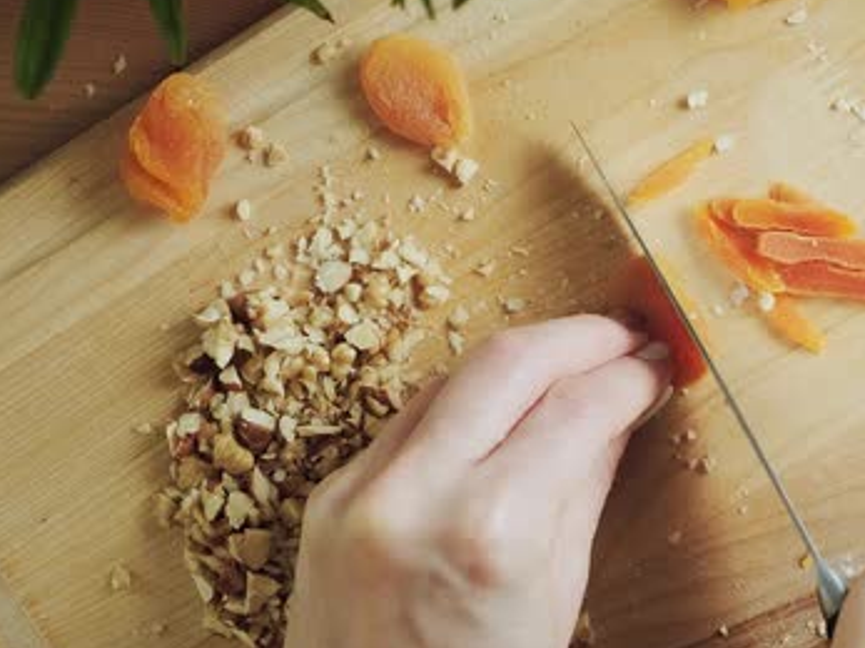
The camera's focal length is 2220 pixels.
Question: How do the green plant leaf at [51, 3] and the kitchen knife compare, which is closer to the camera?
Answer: green plant leaf

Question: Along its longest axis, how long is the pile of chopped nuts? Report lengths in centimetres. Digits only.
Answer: 14

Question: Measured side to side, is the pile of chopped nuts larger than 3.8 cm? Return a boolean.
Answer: true

